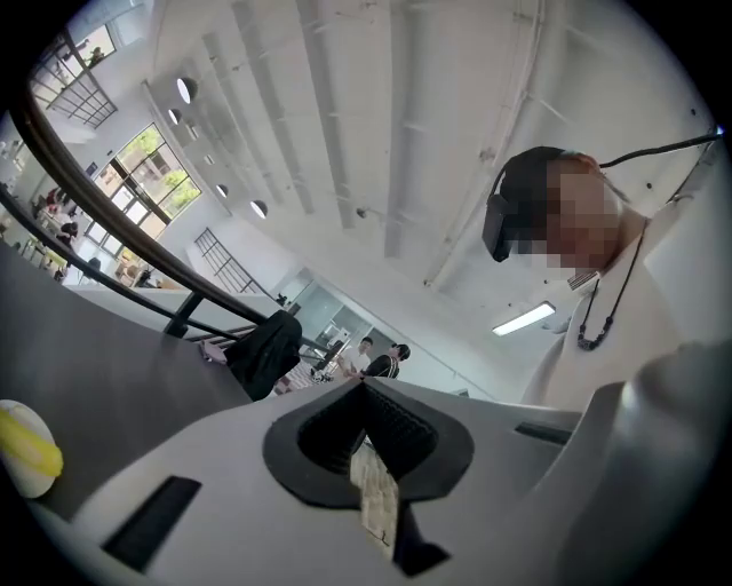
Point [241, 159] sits 340.4 centimetres from the camera.
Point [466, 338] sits 297.0 centimetres from the camera.
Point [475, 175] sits 135.4 centimetres from the camera.
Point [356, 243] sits 409.9 centimetres from the camera.
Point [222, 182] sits 382.9 centimetres from the camera.
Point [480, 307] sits 280.3 centimetres from the camera.
